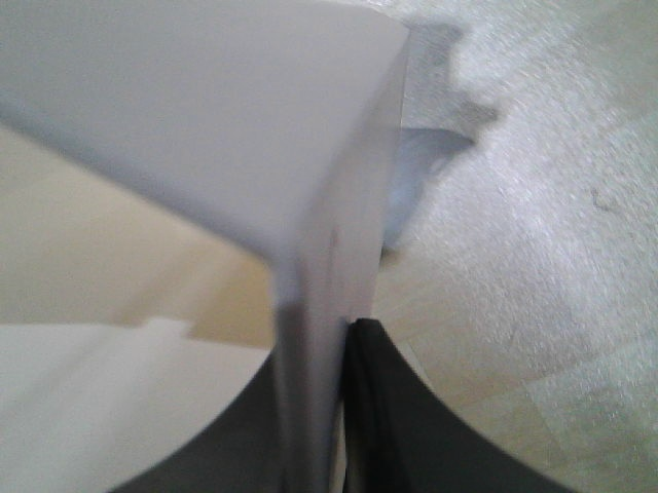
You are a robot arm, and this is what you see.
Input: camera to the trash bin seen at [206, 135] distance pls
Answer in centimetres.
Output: 7.4 centimetres
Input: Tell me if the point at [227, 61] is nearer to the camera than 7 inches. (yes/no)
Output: yes
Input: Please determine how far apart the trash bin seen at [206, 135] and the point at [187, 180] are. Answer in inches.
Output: 0.8 inches
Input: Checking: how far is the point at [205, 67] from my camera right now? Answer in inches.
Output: 3.6 inches
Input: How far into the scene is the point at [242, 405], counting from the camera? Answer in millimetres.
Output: 79 millimetres
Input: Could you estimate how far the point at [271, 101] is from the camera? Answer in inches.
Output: 3.2 inches
